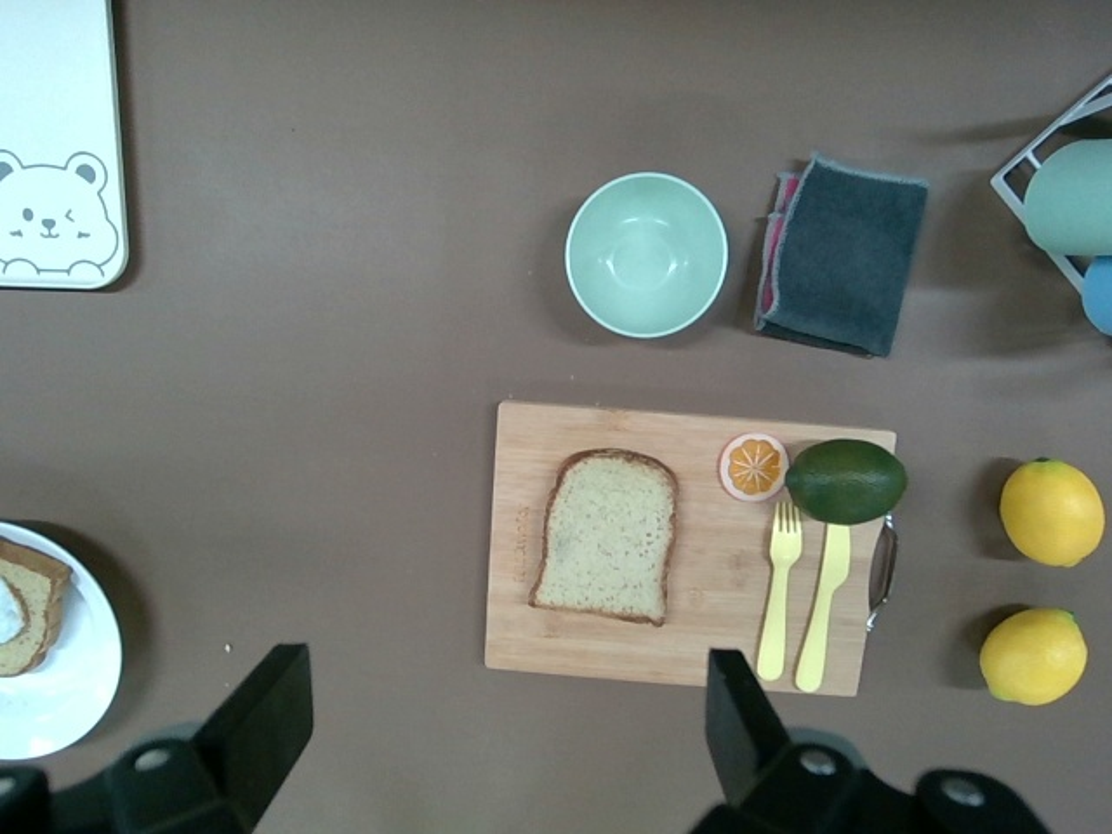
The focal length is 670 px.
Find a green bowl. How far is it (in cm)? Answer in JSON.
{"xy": [647, 238], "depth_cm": 53.2}
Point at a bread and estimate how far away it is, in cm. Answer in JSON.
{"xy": [608, 546], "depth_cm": 57.0}
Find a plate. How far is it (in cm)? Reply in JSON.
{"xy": [52, 704], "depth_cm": 60.8}
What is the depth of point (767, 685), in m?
0.583
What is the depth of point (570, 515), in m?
0.567
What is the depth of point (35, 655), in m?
0.571
